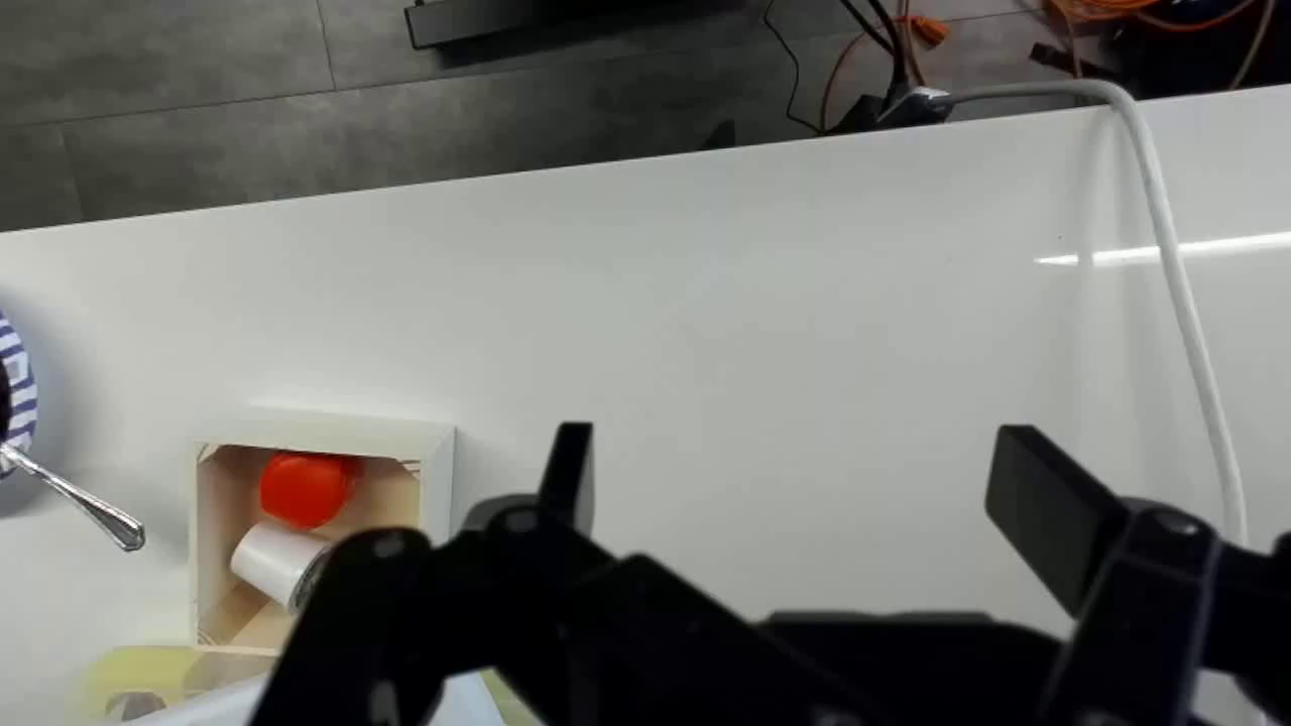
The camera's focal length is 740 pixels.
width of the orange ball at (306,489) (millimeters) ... 51
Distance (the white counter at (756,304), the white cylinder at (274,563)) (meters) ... 0.331
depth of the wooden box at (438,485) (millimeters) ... 436
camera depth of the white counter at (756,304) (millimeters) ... 461
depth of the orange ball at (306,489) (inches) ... 16.9
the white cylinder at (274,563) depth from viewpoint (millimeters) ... 443
